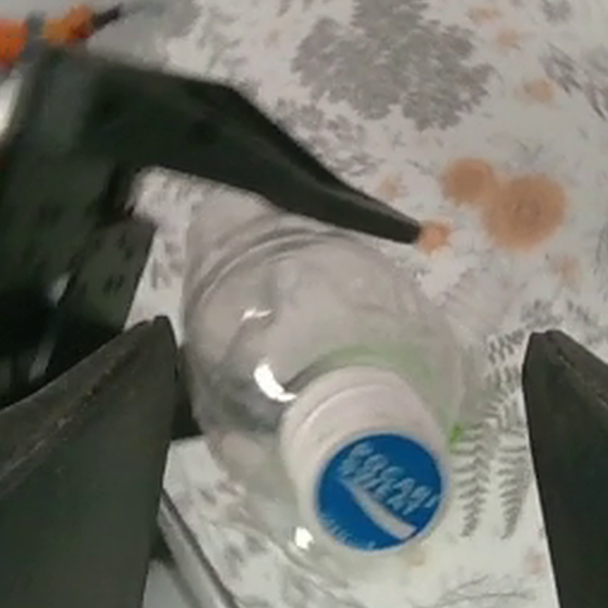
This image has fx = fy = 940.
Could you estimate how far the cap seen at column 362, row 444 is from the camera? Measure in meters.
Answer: about 0.171 m
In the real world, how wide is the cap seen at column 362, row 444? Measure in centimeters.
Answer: about 3.0 cm
